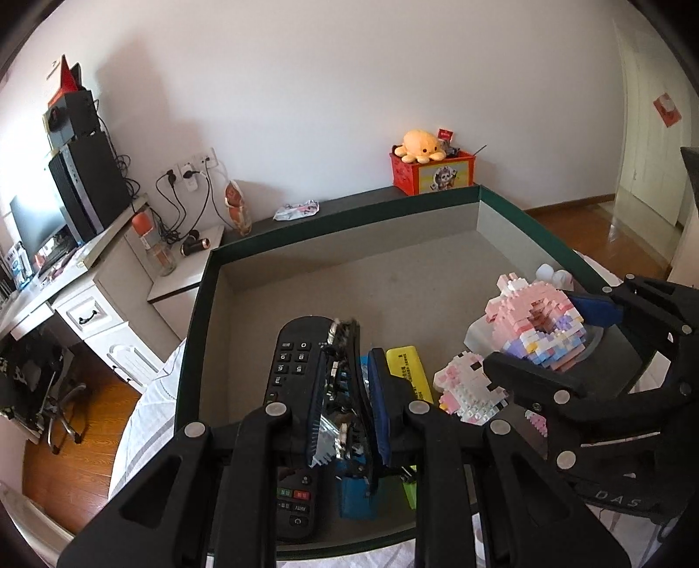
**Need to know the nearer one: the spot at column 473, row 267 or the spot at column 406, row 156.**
The spot at column 473, row 267

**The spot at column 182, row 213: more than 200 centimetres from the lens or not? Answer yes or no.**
No

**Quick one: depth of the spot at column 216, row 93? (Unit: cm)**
74.8 centimetres

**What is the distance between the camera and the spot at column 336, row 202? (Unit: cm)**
111.5 centimetres

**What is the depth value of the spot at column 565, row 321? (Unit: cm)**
9.8 centimetres

